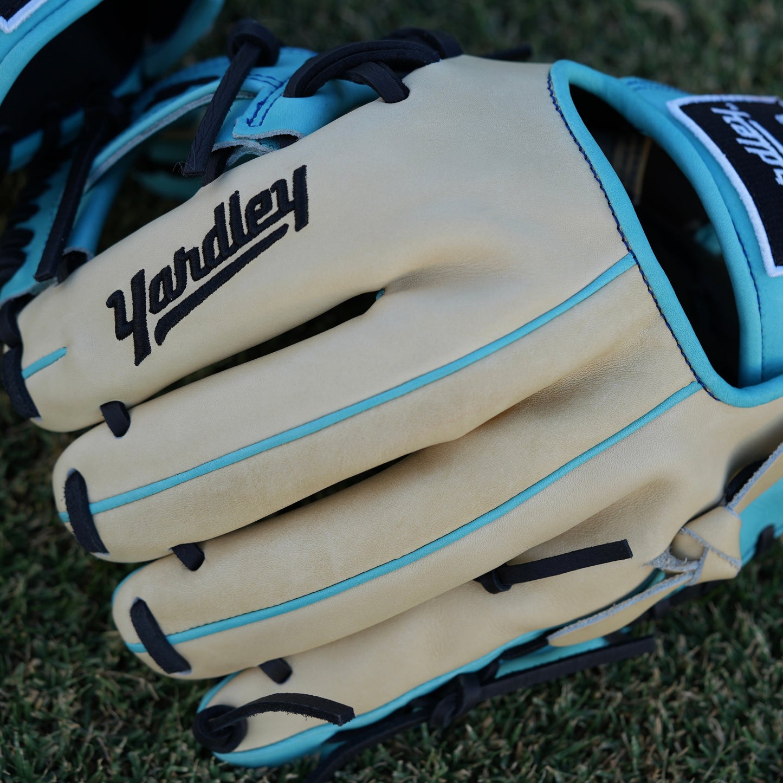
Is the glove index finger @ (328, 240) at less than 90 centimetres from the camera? Yes.
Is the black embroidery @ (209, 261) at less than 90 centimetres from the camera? Yes.
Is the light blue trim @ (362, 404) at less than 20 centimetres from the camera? No.
